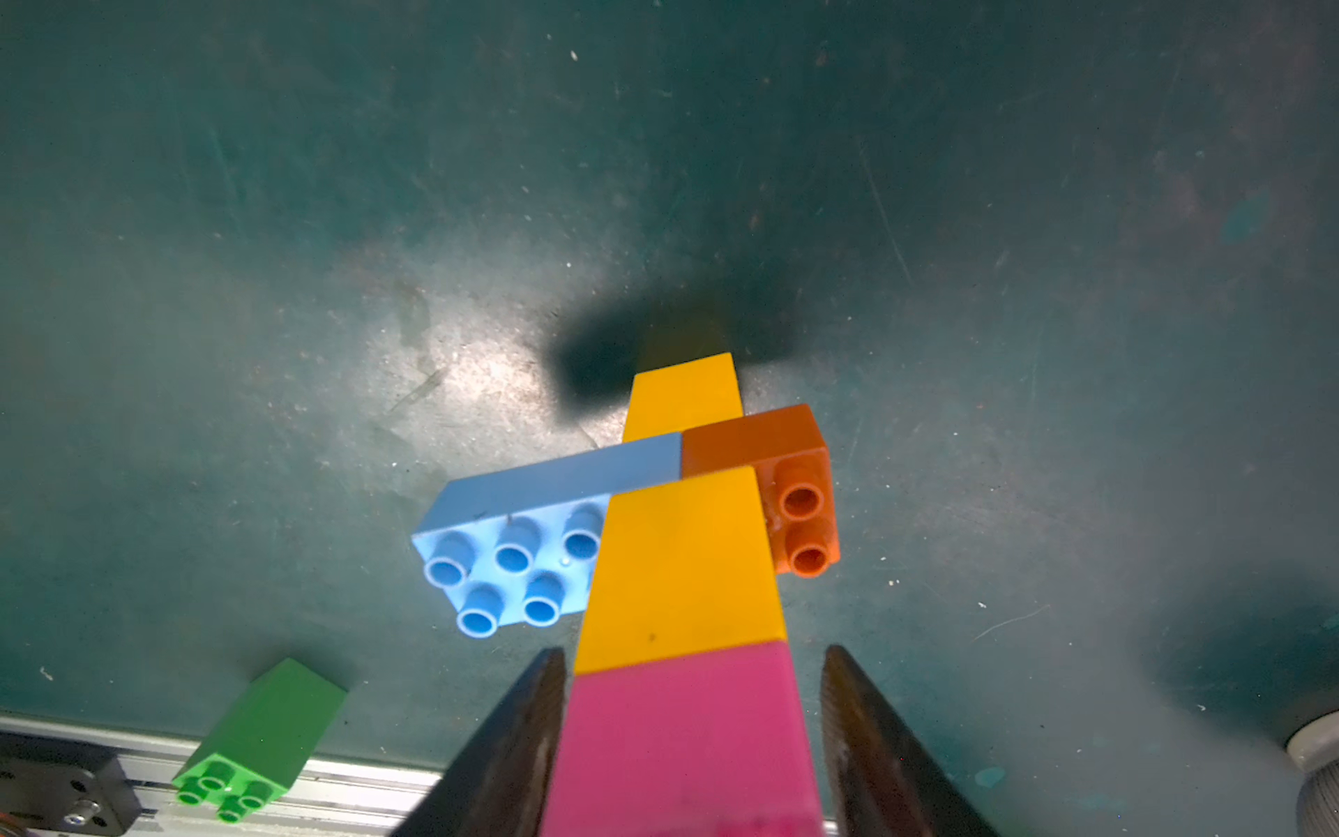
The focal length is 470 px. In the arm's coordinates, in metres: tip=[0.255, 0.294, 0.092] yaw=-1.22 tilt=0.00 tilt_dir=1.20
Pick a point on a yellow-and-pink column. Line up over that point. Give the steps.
Yellow-and-pink column: pixel (681, 559)
Spot straight below the gripper: (683, 456)
Gap right in the image ~ 0.000 m
Gap up in the image ~ 0.029 m (as if seen from straight overhead; perspective puts the point's pixel below the landing spot)
Image right, in the arm's axes = (cos(yaw), sin(yaw)) = (cos(-1.22), sin(-1.22)) = (0.344, -0.939)
Image up, in the arm's axes = (-sin(yaw), cos(yaw)) = (0.939, 0.344)
Move = gap right * image right + gap up * image up = 0.000 * (0.344, -0.939) + 0.029 * (0.939, 0.344) = (0.027, 0.010) m
New position = tip + move = (0.255, 0.294) + (0.027, 0.010) = (0.282, 0.304) m
Length of the move = sqrt(0.027**2 + 0.010**2) = 0.029 m
Lined up to begin with (within 0.02 m)? 0.029 >= 0.02, so no
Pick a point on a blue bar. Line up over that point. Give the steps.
Blue bar: pixel (521, 551)
Spot straight below the gripper: (683, 456)
Gap right in the image ~ -0.037 m
Gap up in the image ~ 0.012 m (as if seen from straight overhead; perspective puts the point's pixel below the landing spot)
Image right, in the arm's axes = (cos(yaw), sin(yaw)) = (cos(-1.22), sin(-1.22)) = (0.344, -0.939)
Image up, in the arm's axes = (-sin(yaw), cos(yaw)) = (0.939, 0.344)
Move = gap right * image right + gap up * image up = -0.037 * (0.344, -0.939) + 0.012 * (0.939, 0.344) = (-0.001, 0.039) m
New position = tip + move = (0.255, 0.294) + (-0.001, 0.039) = (0.254, 0.333) m
Length of the move = sqrt((-0.001)**2 + 0.039**2) = 0.039 m
Lined up to begin with (within 0.02 m)? 0.039 >= 0.02, so no
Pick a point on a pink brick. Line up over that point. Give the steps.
Pink brick: pixel (688, 739)
Spot straight below the gripper: (683, 456)
Gap right in the image ~ 0.001 m
Gap up in the image ~ 0.026 m (as if seen from straight overhead; perspective puts the point's pixel below the landing spot)
Image right, in the arm's axes = (cos(yaw), sin(yaw)) = (cos(-1.22), sin(-1.22)) = (0.344, -0.939)
Image up, in the arm's axes = (-sin(yaw), cos(yaw)) = (0.939, 0.344)
Move = gap right * image right + gap up * image up = 0.001 * (0.344, -0.939) + 0.026 * (0.939, 0.344) = (0.025, 0.008) m
New position = tip + move = (0.255, 0.294) + (0.025, 0.008) = (0.280, 0.302) m
Length of the move = sqrt(0.025**2 + 0.008**2) = 0.026 m
Lined up to begin with (within 0.02 m)? 0.026 >= 0.02, so no
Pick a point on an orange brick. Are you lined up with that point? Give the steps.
Orange brick: pixel (782, 471)
Spot straight below the gripper: (683, 456)
Gap right in the image ~ 0.021 m
Gap up in the image ~ 0.033 m (as if seen from straight overhead; perspective puts the point's pixel below the landing spot)
Image right, in the arm's axes = (cos(yaw), sin(yaw)) = (cos(-1.22), sin(-1.22)) = (0.344, -0.939)
Image up, in the arm's axes = (-sin(yaw), cos(yaw)) = (0.939, 0.344)
Move = gap right * image right + gap up * image up = 0.021 * (0.344, -0.939) + 0.033 * (0.939, 0.344) = (0.038, -0.008) m
New position = tip + move = (0.255, 0.294) + (0.038, -0.008) = (0.293, 0.286) m
Length of the move = sqrt(0.038**2 + (-0.008)**2) = 0.039 m
Lined up (within 0.02 m)? 0.039 >= 0.02, so no
